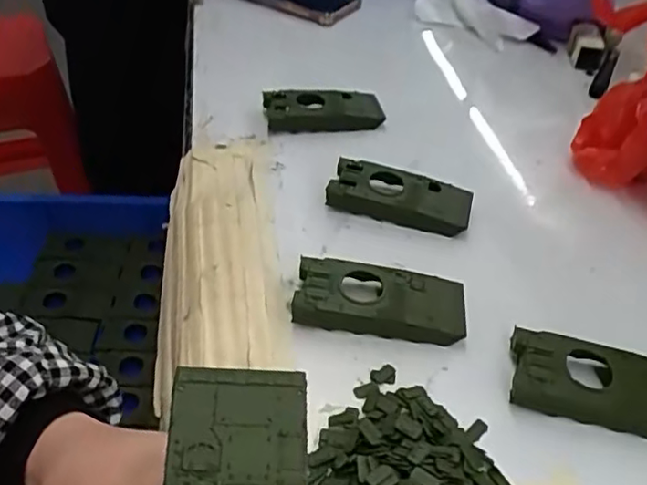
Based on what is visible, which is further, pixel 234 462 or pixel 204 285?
pixel 204 285

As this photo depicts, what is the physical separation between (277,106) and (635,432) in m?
0.365

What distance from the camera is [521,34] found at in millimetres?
688

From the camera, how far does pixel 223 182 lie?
1.598ft

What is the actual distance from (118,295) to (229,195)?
0.353 metres

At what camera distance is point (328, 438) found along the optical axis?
0.324m

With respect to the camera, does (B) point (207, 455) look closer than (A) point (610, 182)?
Yes

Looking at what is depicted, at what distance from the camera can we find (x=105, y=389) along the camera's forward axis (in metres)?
0.316

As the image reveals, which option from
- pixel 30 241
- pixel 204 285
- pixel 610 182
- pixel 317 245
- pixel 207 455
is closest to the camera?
pixel 207 455

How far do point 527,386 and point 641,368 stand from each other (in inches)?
2.76

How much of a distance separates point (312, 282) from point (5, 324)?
180mm

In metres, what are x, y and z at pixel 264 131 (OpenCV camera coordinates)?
(-0.051, -0.096, 0.536)

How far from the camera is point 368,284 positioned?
410 mm

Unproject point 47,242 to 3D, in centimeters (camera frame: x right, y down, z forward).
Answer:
(-35.1, -0.1, 79.0)

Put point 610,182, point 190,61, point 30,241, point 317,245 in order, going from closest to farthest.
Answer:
point 317,245
point 610,182
point 190,61
point 30,241

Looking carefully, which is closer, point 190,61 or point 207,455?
point 207,455

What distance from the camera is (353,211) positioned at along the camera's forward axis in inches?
18.15

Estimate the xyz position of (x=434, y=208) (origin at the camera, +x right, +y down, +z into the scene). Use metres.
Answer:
(0.080, -0.025, 0.446)

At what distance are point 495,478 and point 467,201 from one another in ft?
0.684

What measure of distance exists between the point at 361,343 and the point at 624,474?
15.4 centimetres

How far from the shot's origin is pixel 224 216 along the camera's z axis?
1.475 feet

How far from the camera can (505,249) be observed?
45.4 cm

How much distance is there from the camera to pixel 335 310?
0.373 metres
